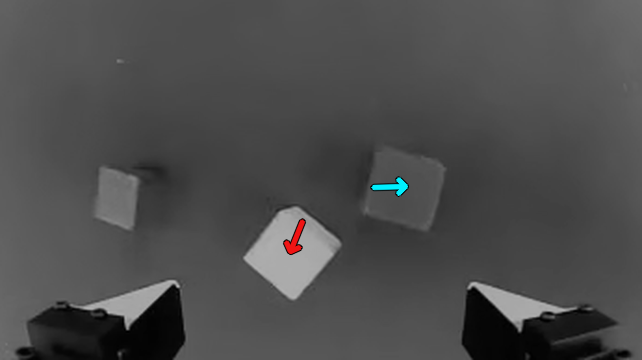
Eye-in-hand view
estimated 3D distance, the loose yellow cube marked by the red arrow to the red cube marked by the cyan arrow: 2.3 inches
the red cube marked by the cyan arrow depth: 6.5 inches
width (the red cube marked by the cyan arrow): 1.3 inches
